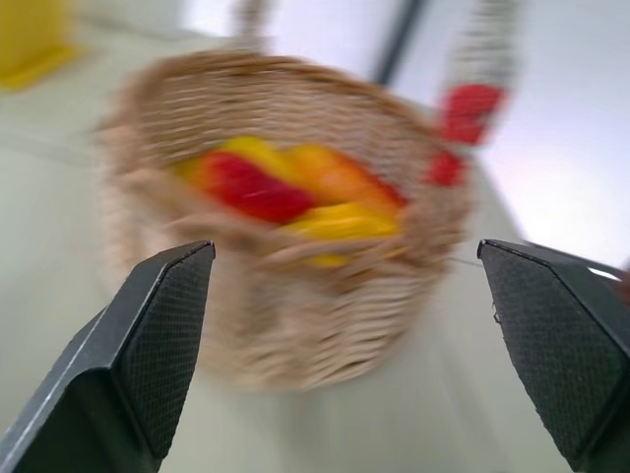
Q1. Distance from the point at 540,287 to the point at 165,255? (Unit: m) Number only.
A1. 0.077

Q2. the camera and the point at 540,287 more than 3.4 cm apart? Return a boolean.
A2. true

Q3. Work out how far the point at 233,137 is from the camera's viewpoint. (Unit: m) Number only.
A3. 0.290

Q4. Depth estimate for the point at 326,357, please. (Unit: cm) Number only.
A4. 17.7

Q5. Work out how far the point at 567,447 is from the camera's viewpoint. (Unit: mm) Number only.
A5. 68

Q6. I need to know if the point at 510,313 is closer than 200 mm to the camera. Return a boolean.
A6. true

